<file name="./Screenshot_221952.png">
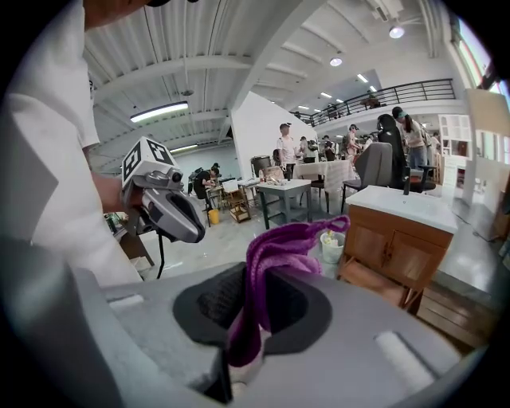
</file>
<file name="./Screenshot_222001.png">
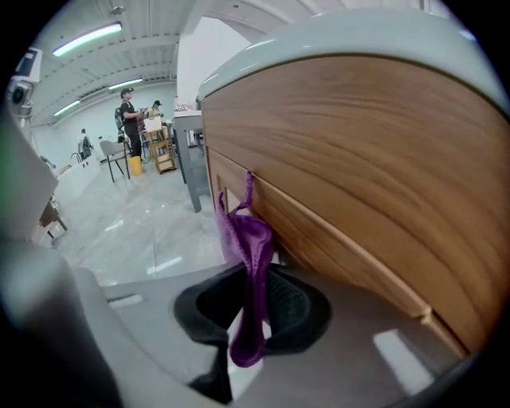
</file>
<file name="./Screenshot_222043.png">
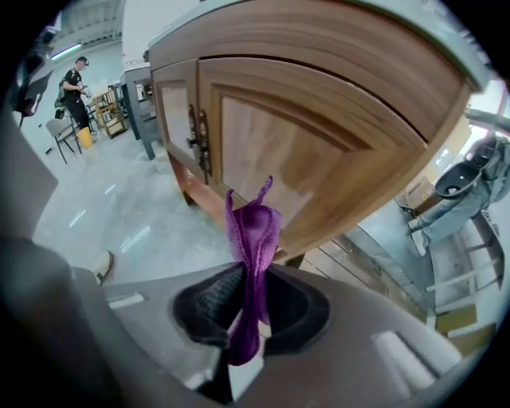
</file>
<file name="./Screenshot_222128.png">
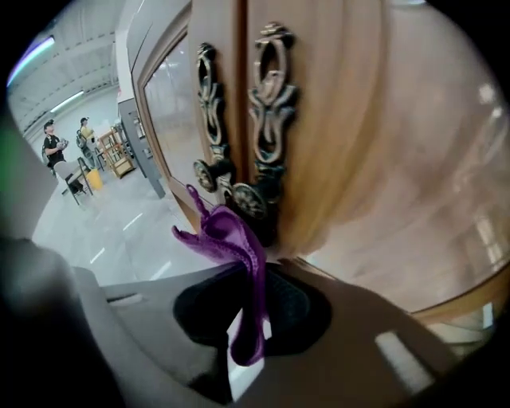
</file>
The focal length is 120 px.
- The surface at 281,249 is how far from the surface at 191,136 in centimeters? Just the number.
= 15
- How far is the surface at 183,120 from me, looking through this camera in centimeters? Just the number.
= 10
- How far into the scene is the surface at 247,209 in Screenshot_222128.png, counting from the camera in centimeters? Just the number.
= 9
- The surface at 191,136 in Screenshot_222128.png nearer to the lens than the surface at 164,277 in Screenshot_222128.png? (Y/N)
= Y
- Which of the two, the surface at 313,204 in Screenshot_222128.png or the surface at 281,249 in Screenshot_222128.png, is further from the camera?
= surface at 281,249 in Screenshot_222128.png
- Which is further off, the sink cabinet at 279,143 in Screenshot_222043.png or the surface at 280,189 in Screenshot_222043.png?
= surface at 280,189 in Screenshot_222043.png
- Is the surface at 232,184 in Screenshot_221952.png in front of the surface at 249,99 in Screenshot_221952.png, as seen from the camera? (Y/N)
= Y
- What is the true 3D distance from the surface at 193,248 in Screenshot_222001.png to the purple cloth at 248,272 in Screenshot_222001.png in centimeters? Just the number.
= 83
